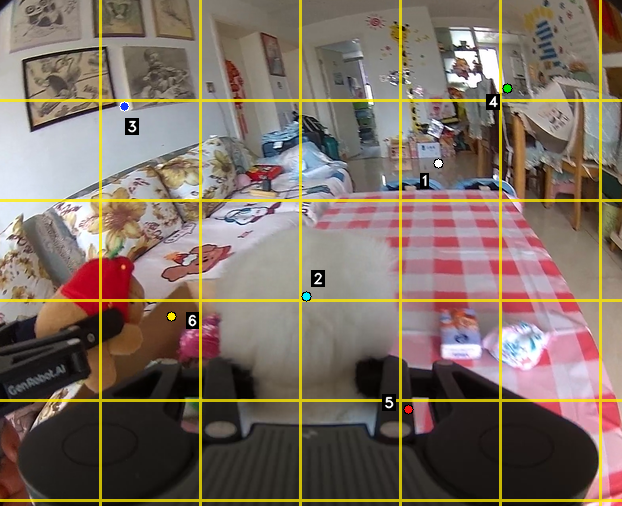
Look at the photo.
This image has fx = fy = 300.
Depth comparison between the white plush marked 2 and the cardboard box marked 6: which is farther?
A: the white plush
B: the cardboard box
B
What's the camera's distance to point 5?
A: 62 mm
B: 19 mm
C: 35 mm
A
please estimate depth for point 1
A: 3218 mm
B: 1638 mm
A
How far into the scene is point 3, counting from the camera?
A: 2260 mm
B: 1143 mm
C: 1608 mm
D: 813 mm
B
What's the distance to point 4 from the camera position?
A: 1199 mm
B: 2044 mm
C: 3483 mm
C
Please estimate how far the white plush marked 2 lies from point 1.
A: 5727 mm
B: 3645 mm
B
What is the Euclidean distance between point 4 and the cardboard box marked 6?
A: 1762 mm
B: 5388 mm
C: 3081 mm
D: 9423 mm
B
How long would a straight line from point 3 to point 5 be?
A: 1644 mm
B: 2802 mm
A
